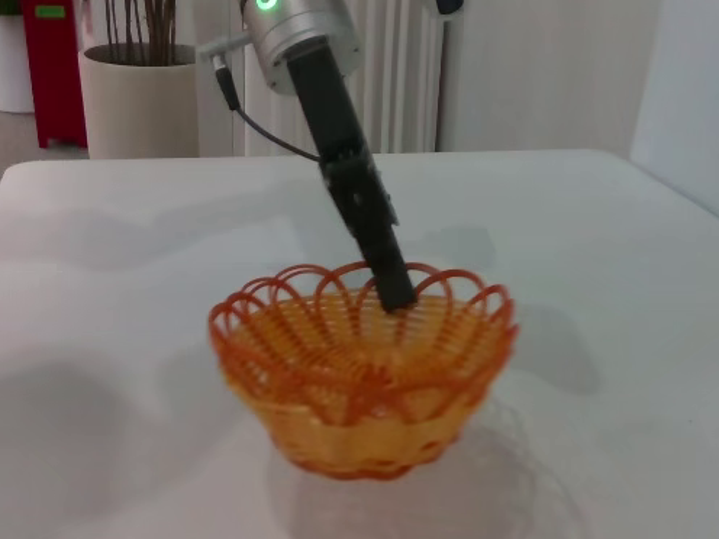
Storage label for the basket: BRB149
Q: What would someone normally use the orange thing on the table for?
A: Holding fruit or small items
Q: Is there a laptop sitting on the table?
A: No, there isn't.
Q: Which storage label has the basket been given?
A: The basket's storage label is BRB149.
Q: please estimate depth for the plant pot at 138,97
A: 241.3 cm.
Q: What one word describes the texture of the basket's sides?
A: Woven
